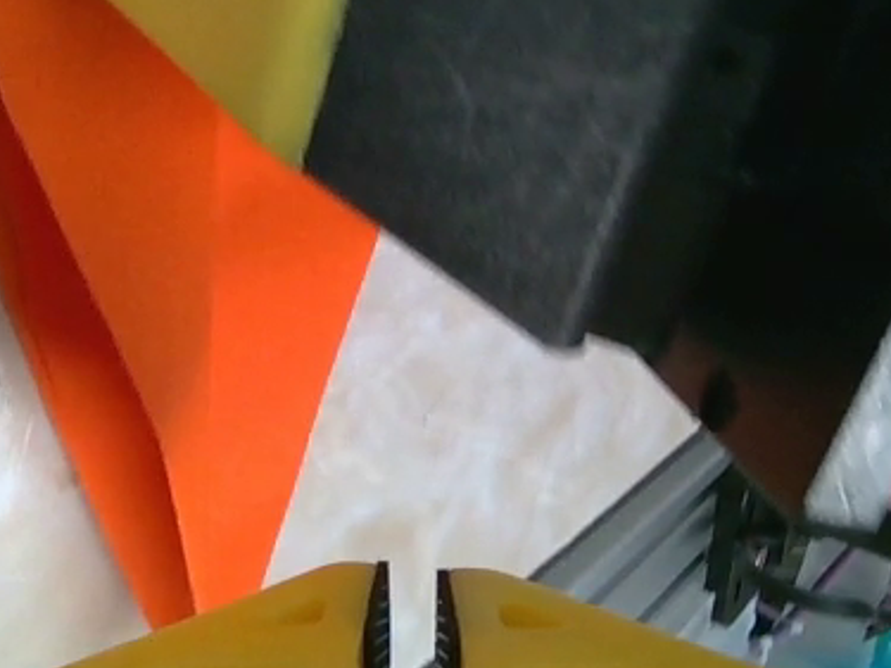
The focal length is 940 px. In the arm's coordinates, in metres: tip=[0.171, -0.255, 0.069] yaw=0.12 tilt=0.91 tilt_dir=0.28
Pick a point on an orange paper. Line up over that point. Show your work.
Orange paper: at (177, 274)
Where the gripper would land: (100, 441)
Offset right in the picture ~ 0.014 m
Offset up in the picture ~ 0.021 m
Picture right, in the arm's axes = (cos(yaw), sin(yaw)) = (cos(0.12), sin(0.12)) = (0.993, 0.120)
Picture up, in the arm's axes = (-sin(yaw), cos(yaw)) = (-0.120, 0.993)
Move = offset right * picture right + offset up * picture up = 0.014 * (0.993, 0.120) + 0.021 * (-0.120, 0.993) = (0.011, 0.023) m
Target = tip + move = (0.171, -0.255) + (0.011, 0.023) = (0.182, -0.232) m
Distance to move = sqrt(0.011**2 + 0.023**2) = 0.025 m
Lined up to begin with (within 0.02 m)? 0.025 >= 0.02, so no
